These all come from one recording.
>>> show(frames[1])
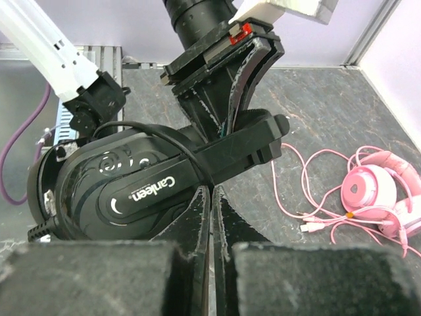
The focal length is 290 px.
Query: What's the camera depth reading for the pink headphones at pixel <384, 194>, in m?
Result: 0.48 meters
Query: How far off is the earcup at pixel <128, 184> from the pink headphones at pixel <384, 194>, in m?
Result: 0.48 meters
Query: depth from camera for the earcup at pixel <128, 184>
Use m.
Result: 0.15 meters
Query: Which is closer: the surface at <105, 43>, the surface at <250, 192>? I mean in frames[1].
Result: the surface at <250, 192>
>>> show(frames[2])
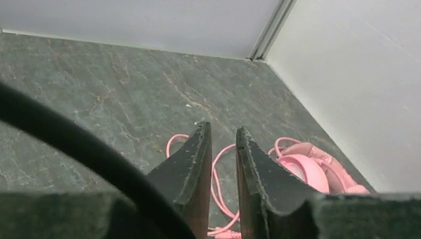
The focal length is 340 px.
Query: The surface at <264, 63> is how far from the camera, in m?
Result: 0.93 meters
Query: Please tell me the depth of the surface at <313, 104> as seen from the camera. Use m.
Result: 0.83 meters
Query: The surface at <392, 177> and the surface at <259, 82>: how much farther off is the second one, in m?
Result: 0.16 meters
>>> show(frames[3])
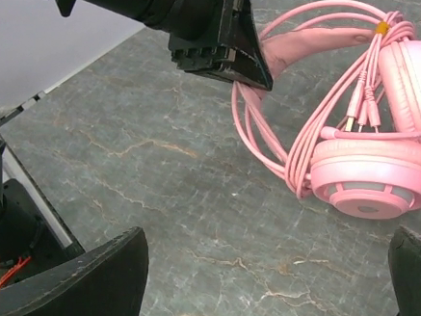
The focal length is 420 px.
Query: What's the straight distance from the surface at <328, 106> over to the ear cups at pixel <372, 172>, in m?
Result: 0.07 meters
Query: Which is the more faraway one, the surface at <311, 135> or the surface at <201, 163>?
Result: the surface at <201, 163>
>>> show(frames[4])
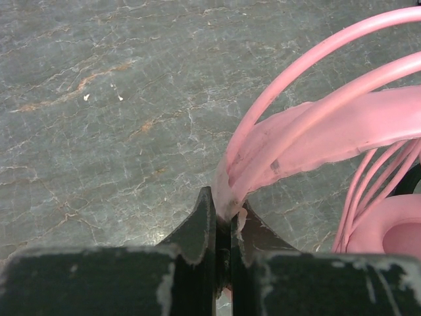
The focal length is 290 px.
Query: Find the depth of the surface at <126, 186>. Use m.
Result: 0.38 meters
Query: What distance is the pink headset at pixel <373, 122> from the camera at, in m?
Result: 0.10 meters
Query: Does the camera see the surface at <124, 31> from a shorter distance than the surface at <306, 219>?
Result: no
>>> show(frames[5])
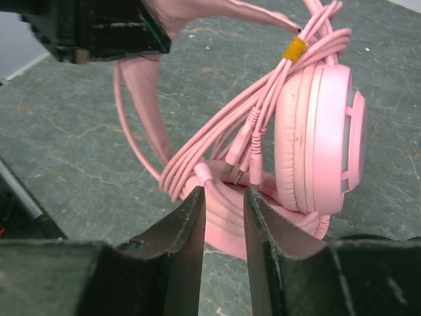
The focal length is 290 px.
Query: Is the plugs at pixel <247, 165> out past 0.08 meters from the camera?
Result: yes
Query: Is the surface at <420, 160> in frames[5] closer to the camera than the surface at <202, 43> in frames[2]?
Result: yes
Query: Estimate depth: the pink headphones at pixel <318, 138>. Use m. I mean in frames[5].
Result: 0.15 meters
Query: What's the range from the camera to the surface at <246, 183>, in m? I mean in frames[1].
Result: 0.56 meters
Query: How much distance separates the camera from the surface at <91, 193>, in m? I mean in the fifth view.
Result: 0.41 meters
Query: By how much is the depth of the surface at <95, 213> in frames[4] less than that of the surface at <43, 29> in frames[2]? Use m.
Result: 0.33 meters
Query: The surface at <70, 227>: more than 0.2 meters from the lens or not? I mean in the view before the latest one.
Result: yes
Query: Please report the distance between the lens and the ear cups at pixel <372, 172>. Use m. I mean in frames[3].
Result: 0.29 meters
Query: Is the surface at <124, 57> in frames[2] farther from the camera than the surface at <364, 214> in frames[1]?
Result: yes
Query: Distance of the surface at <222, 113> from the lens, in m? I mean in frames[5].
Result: 0.18 meters
